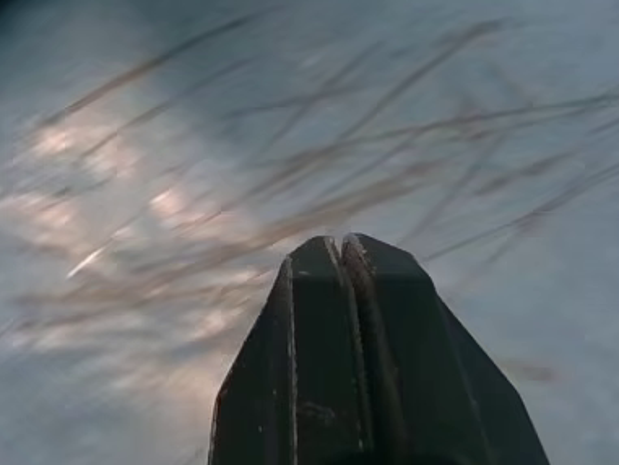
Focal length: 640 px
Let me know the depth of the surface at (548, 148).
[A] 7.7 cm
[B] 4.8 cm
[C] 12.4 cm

C

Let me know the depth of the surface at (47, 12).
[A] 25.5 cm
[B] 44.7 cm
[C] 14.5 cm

C

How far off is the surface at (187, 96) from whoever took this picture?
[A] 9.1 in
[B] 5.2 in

B

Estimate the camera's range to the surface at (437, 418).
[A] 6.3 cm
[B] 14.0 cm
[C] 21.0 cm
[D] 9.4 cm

A

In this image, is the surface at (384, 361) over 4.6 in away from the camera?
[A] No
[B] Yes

A

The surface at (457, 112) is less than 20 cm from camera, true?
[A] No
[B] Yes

B

